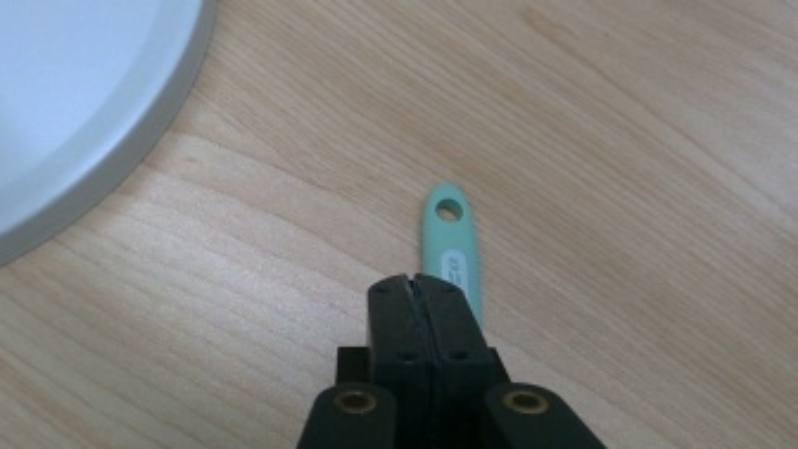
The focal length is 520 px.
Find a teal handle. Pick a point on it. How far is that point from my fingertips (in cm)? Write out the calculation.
Where the fingertips would meet: pixel (408, 314), depth: about 11.2 cm
Teal handle: pixel (450, 262), depth: about 13.9 cm
Forward = object depth - fingertip depth = 13.9 - 11.2 = 2.7 cm
Right of the fingertips: about 1.3 cm
Down from the fingertips: about -1.2 cm
Straight-line distance = sqrt(forward^2 + right^2 + down^2) = sqrt(2.7^2 + 1.3^2 + (-1.2)^2) = 3.2 cm
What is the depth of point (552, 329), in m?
0.143
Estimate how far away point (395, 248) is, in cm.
14.6
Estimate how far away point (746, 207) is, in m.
0.157
